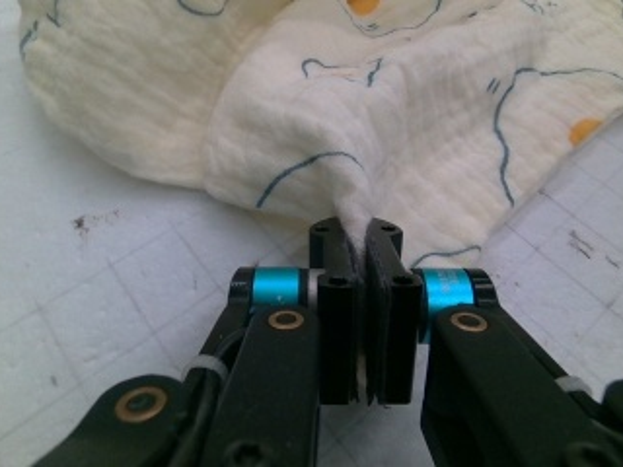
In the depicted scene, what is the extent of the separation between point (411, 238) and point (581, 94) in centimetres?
11.1

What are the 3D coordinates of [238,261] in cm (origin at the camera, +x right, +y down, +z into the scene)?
(-2.0, 0.8, 11.8)

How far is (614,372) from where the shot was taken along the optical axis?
4.20 inches

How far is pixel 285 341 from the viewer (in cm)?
6.5

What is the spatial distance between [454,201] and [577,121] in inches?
2.90

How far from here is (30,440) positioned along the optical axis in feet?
0.30

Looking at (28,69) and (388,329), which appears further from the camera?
(28,69)

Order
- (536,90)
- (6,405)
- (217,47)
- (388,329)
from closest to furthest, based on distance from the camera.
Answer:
(388,329)
(6,405)
(217,47)
(536,90)

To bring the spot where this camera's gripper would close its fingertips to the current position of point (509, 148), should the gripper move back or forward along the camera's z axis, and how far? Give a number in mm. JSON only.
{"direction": "forward", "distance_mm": 19}

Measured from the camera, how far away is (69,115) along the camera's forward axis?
0.13 metres

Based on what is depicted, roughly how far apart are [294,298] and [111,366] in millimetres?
53

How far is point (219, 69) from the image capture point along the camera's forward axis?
0.412ft

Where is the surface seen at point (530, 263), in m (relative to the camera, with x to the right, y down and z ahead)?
(0.063, 0.009, 0.122)

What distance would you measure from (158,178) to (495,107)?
11.3cm

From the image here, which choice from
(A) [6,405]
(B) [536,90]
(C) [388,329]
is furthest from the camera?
(B) [536,90]

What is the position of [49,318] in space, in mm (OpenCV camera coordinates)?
(-67, 22, 107)

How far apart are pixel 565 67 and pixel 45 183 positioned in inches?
7.71

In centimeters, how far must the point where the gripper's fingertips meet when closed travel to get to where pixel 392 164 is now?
3.0

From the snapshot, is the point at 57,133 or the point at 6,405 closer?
the point at 6,405

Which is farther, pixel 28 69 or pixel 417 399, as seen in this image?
pixel 28 69

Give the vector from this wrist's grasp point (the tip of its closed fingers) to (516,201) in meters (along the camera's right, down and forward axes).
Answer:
(0.054, -0.017, 0.016)

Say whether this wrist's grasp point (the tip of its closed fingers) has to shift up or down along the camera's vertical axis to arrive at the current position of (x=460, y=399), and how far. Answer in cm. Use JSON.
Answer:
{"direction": "down", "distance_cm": 1.7}

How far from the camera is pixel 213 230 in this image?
4.84 inches

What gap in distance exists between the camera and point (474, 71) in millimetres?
132

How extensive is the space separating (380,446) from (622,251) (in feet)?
0.31

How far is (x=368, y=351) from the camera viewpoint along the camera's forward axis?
8.4 centimetres

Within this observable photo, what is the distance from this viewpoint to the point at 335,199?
9.8cm
